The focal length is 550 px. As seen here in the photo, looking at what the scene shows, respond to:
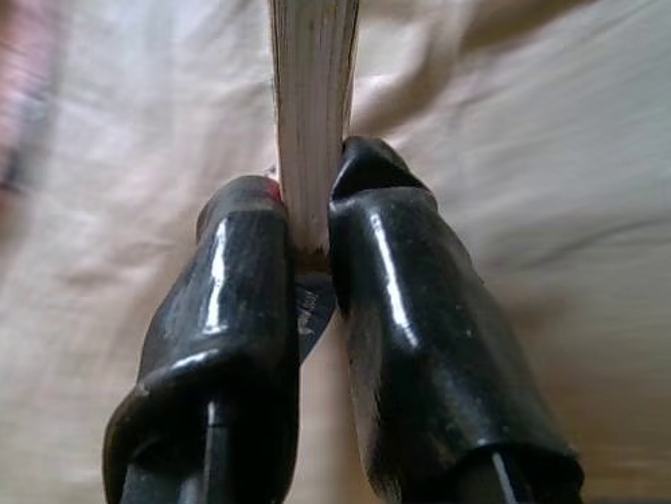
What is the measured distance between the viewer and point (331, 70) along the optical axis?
74 millimetres

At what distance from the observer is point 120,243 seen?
0.47 m

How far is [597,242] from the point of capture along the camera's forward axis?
0.615 ft

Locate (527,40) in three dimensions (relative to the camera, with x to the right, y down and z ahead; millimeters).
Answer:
(83, -92, 240)

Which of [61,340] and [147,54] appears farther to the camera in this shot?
[147,54]

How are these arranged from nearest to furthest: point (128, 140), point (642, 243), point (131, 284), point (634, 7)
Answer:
1. point (642, 243)
2. point (634, 7)
3. point (131, 284)
4. point (128, 140)

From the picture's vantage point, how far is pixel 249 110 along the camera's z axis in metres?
0.39

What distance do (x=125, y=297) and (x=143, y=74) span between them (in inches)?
10.48

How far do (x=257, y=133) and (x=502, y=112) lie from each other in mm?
190

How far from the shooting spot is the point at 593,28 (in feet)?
0.73

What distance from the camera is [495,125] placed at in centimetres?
23.5

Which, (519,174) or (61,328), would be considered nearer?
(519,174)

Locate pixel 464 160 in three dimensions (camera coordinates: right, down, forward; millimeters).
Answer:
(56, -40, 239)

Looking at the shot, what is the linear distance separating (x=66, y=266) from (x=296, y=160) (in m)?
0.54

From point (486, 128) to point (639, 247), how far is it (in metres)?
0.09

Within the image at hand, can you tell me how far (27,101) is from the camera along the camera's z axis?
0.87 meters

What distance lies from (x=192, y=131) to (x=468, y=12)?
10.10 inches

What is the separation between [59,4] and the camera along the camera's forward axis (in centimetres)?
92.8

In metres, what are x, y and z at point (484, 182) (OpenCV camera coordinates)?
(0.062, -0.029, 0.228)

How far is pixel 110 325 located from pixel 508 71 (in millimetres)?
352

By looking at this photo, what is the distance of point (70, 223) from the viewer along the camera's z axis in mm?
575

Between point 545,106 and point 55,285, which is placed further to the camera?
point 55,285

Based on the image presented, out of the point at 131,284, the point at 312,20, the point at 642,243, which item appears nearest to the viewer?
the point at 312,20
